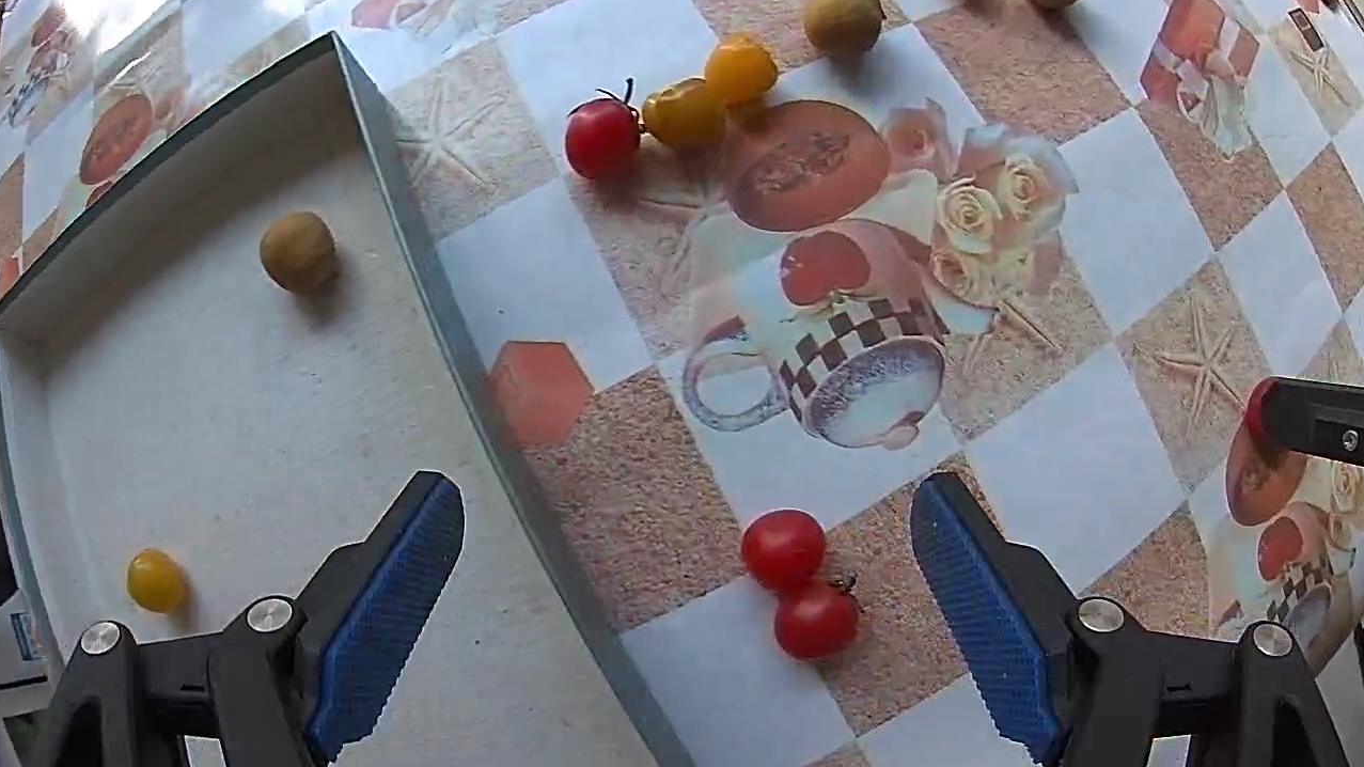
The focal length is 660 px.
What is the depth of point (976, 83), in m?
0.203
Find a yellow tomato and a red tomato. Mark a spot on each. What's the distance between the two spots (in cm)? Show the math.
Yellow tomato: at (742, 69), depth ≈ 18.8 cm
Red tomato: at (784, 542), depth ≈ 15.5 cm
Difference in the image plane ≈ 12.9 cm
Depth difference = 18.8 − 15.5 = 3.3 cm
Total distance = √(difference in the image plane² + depth difference²) = √(12.9² + 3.3²) = 13.3 cm
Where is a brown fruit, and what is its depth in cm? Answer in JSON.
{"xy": [297, 248], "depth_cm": 17.0}
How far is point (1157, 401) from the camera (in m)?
0.175
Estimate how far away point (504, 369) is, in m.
0.184
